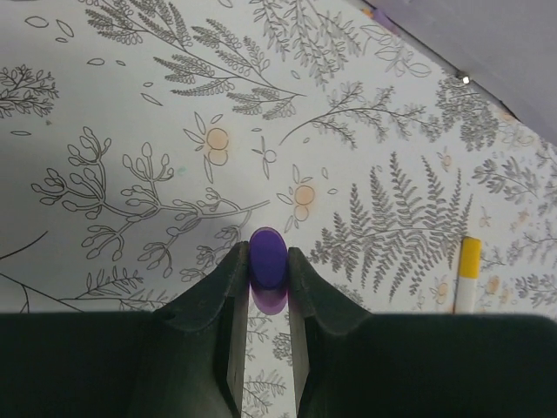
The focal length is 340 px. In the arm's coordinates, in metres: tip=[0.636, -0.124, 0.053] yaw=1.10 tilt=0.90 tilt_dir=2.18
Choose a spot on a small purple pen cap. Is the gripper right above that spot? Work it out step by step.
Small purple pen cap: at (268, 258)
Going straight down, the gripper lands at: (240, 241)
Offset right in the image ~ -0.011 m, after correcting for the viewing angle (in raw pixels, the point is right of the landing spot)
Offset up in the image ~ 0.004 m
Image right, in the arm's axes = (cos(yaw), sin(yaw)) = (cos(1.10), sin(1.10)) = (0.454, 0.891)
Image up, in the arm's axes = (-sin(yaw), cos(yaw)) = (-0.891, 0.454)
Move = offset right * image right + offset up * image up = -0.011 * (0.454, 0.891) + 0.004 * (-0.891, 0.454) = (-0.009, -0.008) m
Target = tip + move = (0.636, -0.124) + (-0.009, -0.008) = (0.627, -0.132) m
Length of the move = sqrt((-0.009)**2 + (-0.008)**2) = 0.012 m
Lined up (within 0.02 m)? 0.012 < 0.02, so yes
